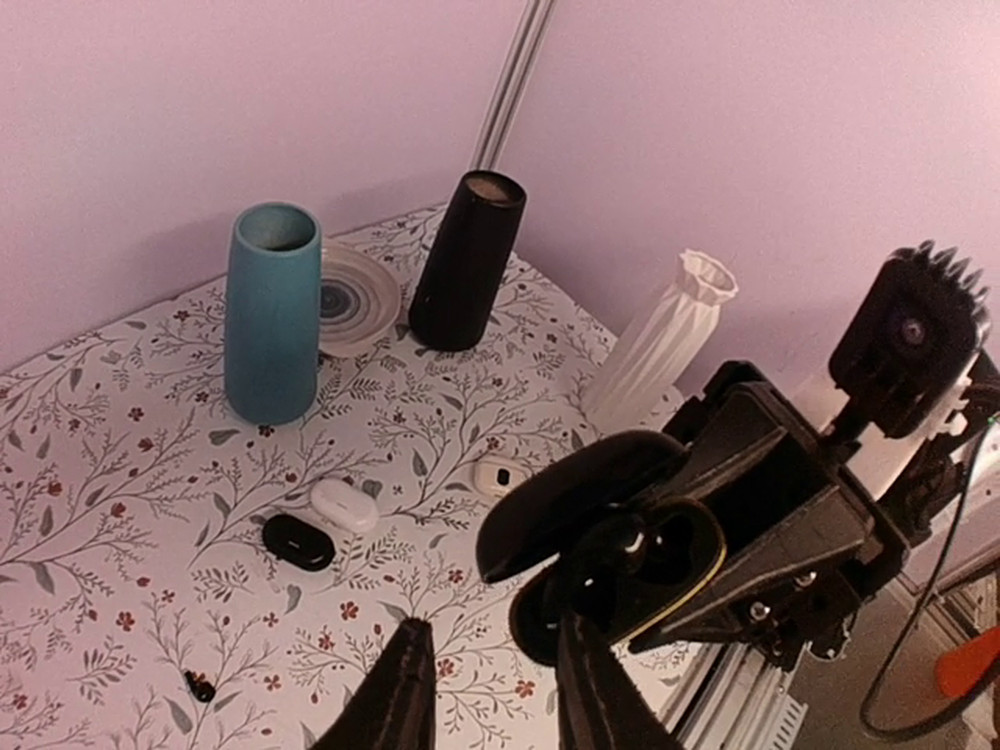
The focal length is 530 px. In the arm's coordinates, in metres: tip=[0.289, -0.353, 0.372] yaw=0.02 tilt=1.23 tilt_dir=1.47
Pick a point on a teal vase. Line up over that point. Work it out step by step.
Teal vase: pixel (272, 282)
Spot straight below the gripper: (346, 736)
Offset right in the picture ≈ -0.121 m
Offset up in the picture ≈ 0.279 m
Picture right, in the arm's axes = (cos(yaw), sin(yaw)) = (cos(0.02), sin(0.02)) = (1.000, 0.020)
Picture up, in the arm's axes = (-sin(yaw), cos(yaw)) = (-0.020, 1.000)
Move = offset right · picture right + offset up · picture up = -0.121 · (1.000, 0.020) + 0.279 · (-0.020, 1.000) = (-0.127, 0.277) m
Goal = tip + move = (0.289, -0.353) + (-0.127, 0.277) = (0.162, -0.076) m
Distance to move = √((-0.127)² + 0.277²) = 0.305 m
Lined up already (within 0.02 m)? 0.305 ≥ 0.02, so no
